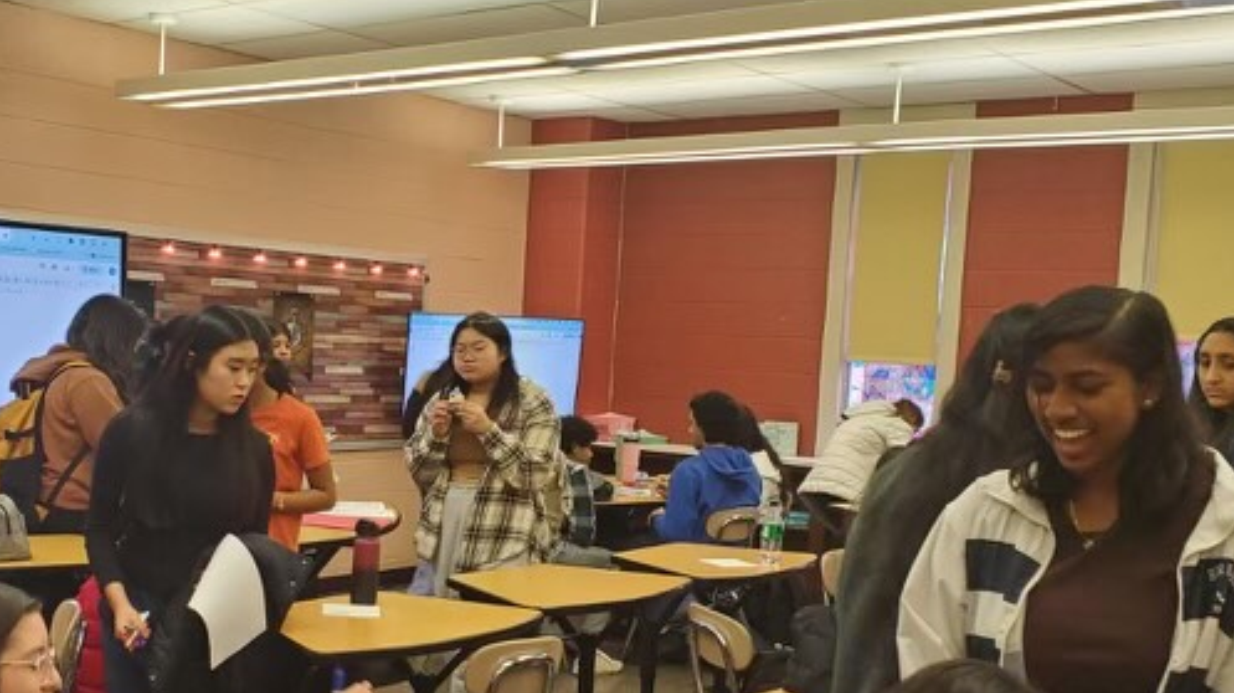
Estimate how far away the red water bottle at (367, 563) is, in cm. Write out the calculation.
Endpoints: (368, 521), (362, 605)
Physical size ~ 25.2 cm
Size in pixels = sqrt((368 - 362)**2 + (605 - 521)**2) = 84 px
Focal length ~ 1410 px
Distance from the camera = focal length * physical size / size in pixels = 1410 * 25.2 / 84 = 423.0 cm
